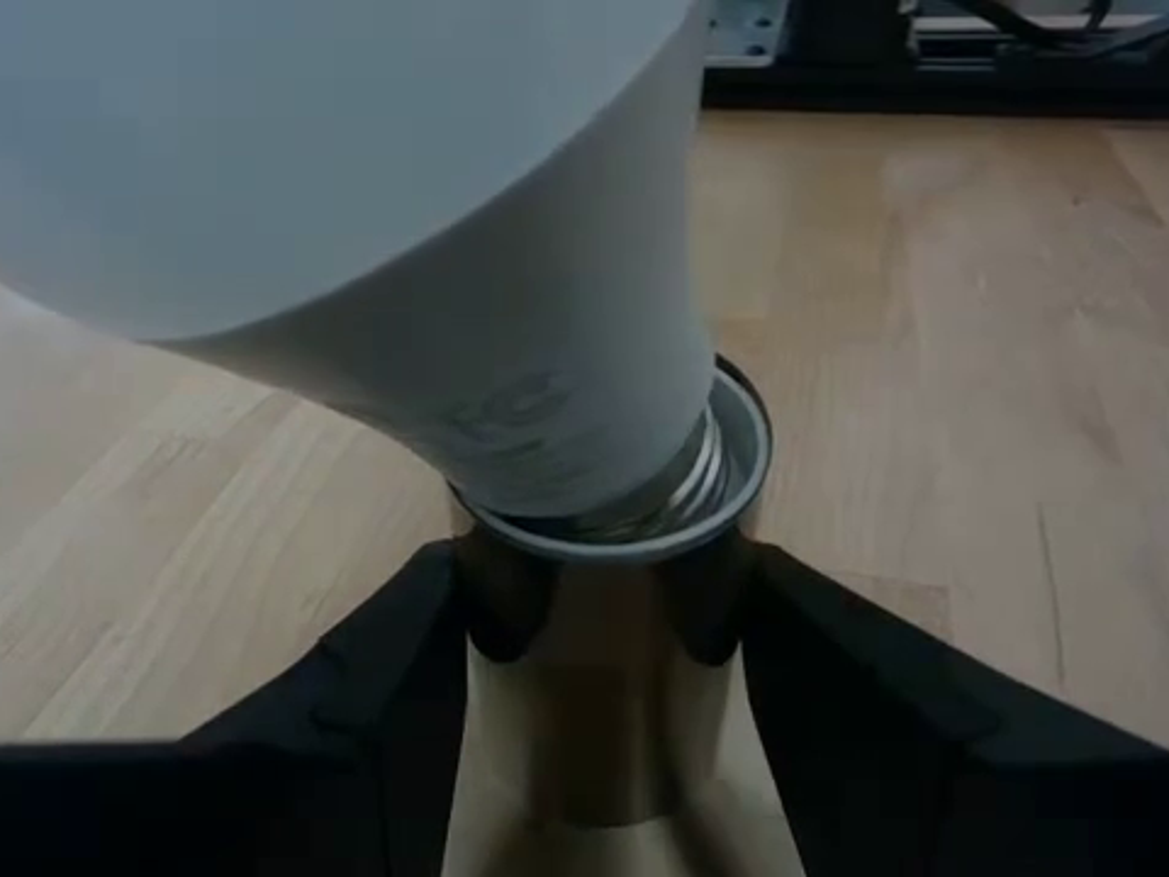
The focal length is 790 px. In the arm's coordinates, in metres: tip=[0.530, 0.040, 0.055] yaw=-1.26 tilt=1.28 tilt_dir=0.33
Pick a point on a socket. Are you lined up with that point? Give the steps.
Socket: pixel (607, 607)
Spot straight below the gripper: (606, 799)
Offset right in the picture ≈ -0.001 m
Offset up in the picture ≈ -0.019 m (measured in the arm's xy plane; from this camera angle, the point appears above the landing spot)
Picture right, in the arm's axes = (cos(yaw), sin(yaw)) = (cos(-1.26), sin(-1.26)) = (0.306, -0.952)
Picture up, in the arm's axes = (-sin(yaw), cos(yaw)) = (0.952, 0.306)
Move = offset right * picture right + offset up * picture up = -0.001 * (0.306, -0.952) + (-0.019) * (0.952, 0.306) = (-0.018, -0.005) m
New position = tip + move = (0.530, 0.040) + (-0.018, -0.005) = (0.512, 0.035) m
Length of the move = sqrt((-0.018)^2 + (-0.005)^2) = 0.019 m
Lined up (within 0.02 m)? 0.019 < 0.02, so yes
